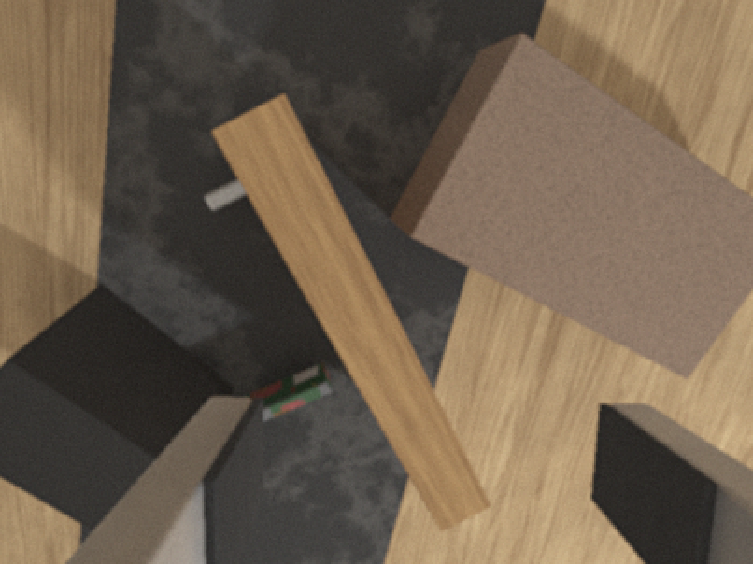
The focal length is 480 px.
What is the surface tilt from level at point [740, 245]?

approx. 0°

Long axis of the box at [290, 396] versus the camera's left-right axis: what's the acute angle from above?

approx. 21°

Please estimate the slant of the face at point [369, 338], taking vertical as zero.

approx. 90°

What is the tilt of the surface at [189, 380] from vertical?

approx. 0°

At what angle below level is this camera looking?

approx. 70°

